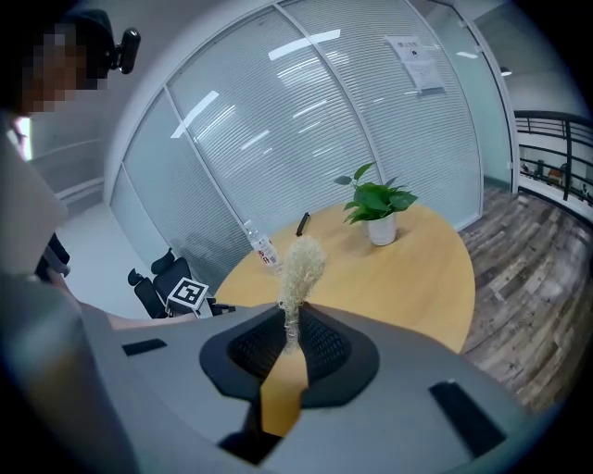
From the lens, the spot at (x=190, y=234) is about 1.230 meters away.
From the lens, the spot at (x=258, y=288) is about 0.510 meters away.
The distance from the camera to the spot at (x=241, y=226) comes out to 1.095 meters.
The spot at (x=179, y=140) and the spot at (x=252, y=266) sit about 1.222 meters from each other.
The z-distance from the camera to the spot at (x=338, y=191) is 0.896 meters.
